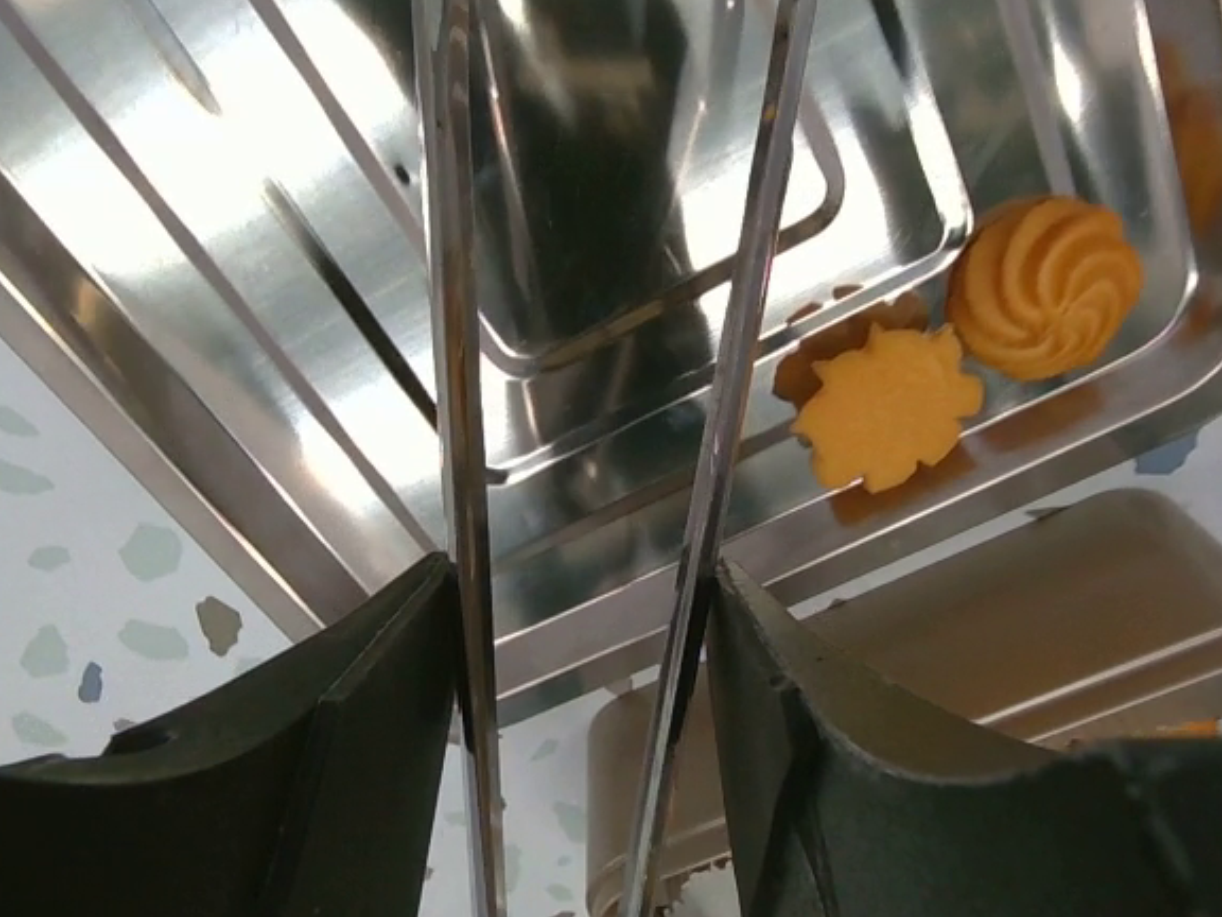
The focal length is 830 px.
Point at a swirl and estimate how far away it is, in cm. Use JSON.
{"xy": [1044, 287], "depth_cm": 17.6}
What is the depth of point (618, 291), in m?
0.188
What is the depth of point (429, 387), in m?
0.197
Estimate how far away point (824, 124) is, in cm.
17.2
